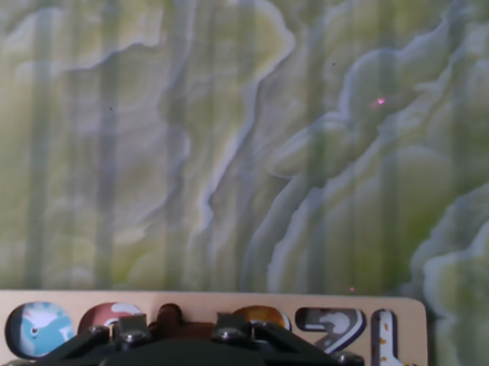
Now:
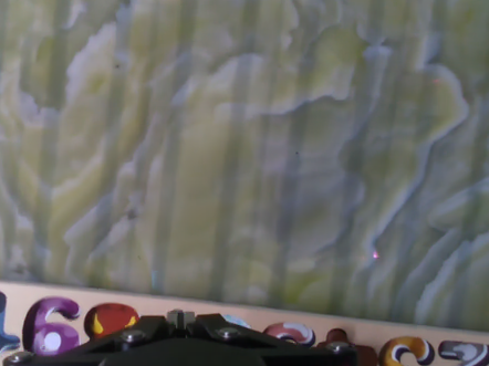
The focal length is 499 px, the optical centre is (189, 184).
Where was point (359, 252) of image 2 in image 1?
[192, 213]
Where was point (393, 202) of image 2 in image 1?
[224, 152]
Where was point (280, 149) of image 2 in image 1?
[92, 107]
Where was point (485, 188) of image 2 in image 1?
[327, 125]
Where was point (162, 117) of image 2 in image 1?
out of view
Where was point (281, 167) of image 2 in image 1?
[95, 126]
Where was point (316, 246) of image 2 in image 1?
[144, 211]
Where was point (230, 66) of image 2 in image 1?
[29, 23]
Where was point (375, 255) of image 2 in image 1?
[211, 215]
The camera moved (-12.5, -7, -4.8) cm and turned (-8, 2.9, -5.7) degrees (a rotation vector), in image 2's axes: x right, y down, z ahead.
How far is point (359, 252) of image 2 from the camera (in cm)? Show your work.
In image 1: (192, 213)
Lens distortion: small
Without the rotation = (192, 213) rotated by (8, -2.9, 5.7) degrees = (167, 142)
Parallax in x = 167 - 359 = -192 px
Pixels from centre = 167 - 189 = -22 px
Depth = (focal length × move right - pixels from centre × move ahead) / parallax = (499 × (-12.5) - (-22) × (-4.8)) / (-192) = (-6237.5 - 105.6) / (-192) = -6343.1 / (-192) = 33.0 cm
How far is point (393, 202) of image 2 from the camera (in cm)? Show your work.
In image 1: (224, 152)
Lens distortion: small
Without the rotation = (224, 152) rotated by (8, -2.9, 5.7) degrees = (206, 84)
Parallax in x = 206 - 393 = -187 px
Pixels from centre = 206 - 189 = 17 px
Depth = (focal length × move right - pixels from centre × move ahead) / parallax = (499 × (-12.5) - 17 × (-4.8)) / (-187) = (-6237.5 - (-81.6)) / (-187) = -6155.9 / (-187) = 32.9 cm
